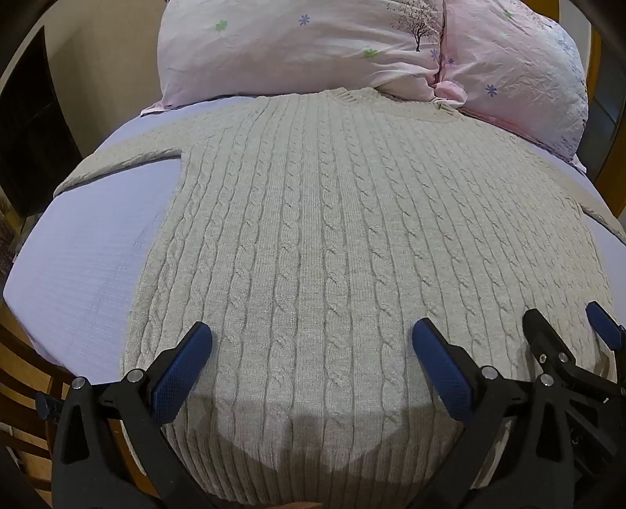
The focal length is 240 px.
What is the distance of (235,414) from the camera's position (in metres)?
0.090

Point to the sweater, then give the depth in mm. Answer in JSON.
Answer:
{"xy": [333, 219], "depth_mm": 156}

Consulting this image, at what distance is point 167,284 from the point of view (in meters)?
0.126

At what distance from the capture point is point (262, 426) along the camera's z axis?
3.45 inches

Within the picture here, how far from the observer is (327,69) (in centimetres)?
27.7

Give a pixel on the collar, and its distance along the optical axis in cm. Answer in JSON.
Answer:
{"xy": [348, 96], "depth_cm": 29.2}

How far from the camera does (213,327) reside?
11.4cm

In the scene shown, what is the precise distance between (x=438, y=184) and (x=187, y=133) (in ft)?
0.967

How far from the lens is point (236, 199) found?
6.65 inches

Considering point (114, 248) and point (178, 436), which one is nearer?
point (178, 436)

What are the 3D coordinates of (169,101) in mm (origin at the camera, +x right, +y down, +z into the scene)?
(-264, -304, 324)

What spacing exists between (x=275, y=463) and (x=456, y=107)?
502 mm

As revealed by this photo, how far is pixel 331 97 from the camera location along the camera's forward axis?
29.0cm

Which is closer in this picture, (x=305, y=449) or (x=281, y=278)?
(x=305, y=449)

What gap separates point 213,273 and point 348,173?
0.421ft

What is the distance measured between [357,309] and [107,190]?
29.7 cm

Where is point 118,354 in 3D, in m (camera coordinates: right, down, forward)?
(-0.111, 0.053, 0.101)

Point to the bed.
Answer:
(78, 266)

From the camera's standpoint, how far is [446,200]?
0.553 feet

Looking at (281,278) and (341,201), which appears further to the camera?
(341,201)
